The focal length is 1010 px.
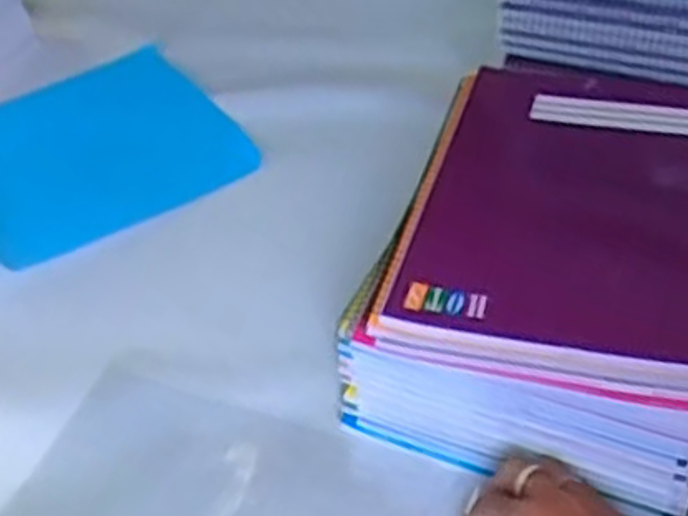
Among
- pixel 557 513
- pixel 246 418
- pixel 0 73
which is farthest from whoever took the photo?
pixel 0 73

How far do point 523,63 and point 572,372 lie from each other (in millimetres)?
373

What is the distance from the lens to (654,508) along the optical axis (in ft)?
1.785

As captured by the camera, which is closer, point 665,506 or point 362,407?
point 665,506

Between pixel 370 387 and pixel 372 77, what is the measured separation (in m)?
0.383

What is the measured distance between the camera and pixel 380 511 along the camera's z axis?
23.25 inches

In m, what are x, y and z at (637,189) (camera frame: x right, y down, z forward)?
(0.236, -0.055, 0.794)

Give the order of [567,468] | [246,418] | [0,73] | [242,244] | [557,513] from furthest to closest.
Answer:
[0,73]
[242,244]
[246,418]
[567,468]
[557,513]

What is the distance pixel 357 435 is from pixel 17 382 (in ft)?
0.750

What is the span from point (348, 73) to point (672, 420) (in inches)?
19.73

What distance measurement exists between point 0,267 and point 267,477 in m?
0.266

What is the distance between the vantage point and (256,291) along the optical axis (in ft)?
2.390

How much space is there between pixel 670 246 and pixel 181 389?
422mm

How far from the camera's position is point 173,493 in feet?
1.957

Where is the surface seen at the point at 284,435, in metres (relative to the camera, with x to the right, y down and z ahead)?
(-0.037, 0.110, 0.627)

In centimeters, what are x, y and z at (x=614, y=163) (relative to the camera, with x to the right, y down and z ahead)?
(21.5, -7.5, 78.6)

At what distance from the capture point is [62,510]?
57.8cm

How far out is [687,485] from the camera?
0.524 m

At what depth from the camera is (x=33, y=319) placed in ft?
2.290

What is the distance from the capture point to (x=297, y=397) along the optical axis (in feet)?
2.133

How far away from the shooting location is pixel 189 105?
0.863m

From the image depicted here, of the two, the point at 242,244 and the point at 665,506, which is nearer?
the point at 665,506
